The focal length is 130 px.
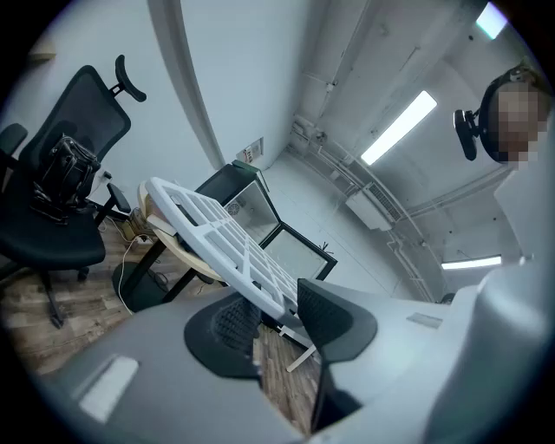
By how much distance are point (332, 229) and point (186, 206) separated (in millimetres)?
2630

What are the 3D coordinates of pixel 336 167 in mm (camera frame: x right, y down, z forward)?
(1127, -997, 2331)

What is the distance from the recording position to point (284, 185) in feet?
8.685

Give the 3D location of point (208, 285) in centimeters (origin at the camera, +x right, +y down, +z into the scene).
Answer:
(-104.8, 99.9, 167.9)

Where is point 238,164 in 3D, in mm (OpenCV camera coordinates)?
(-232, -309, 689)

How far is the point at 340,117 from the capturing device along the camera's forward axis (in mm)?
1607

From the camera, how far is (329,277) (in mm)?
2215

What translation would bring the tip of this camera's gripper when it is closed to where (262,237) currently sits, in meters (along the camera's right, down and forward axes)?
(-0.116, 0.065, 0.717)

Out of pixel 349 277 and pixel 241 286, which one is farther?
pixel 349 277

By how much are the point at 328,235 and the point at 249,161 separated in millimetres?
1992

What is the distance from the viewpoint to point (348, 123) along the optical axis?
5.274ft

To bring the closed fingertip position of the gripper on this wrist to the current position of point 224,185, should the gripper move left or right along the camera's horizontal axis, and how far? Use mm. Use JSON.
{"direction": "left", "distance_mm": 279}

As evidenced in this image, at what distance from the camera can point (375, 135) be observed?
4.765 feet

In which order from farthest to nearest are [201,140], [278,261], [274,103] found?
[274,103] → [201,140] → [278,261]

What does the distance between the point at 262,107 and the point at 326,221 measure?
2.184 metres

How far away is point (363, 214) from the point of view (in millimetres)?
2311

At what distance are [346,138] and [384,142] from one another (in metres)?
0.765

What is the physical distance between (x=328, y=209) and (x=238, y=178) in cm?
230.4

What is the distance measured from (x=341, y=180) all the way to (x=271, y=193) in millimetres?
1492

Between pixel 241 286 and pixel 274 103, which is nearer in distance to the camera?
pixel 241 286

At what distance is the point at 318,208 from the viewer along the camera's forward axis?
256.0cm

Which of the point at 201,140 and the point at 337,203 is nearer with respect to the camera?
the point at 201,140

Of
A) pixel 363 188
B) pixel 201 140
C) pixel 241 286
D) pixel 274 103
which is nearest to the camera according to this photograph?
pixel 241 286

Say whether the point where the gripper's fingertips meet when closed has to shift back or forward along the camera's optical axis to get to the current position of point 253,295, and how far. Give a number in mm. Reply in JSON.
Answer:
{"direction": "back", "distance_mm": 40}

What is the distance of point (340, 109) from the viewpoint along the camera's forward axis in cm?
150.8

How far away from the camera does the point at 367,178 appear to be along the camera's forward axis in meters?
2.094

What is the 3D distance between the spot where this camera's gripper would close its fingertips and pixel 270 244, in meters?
0.684
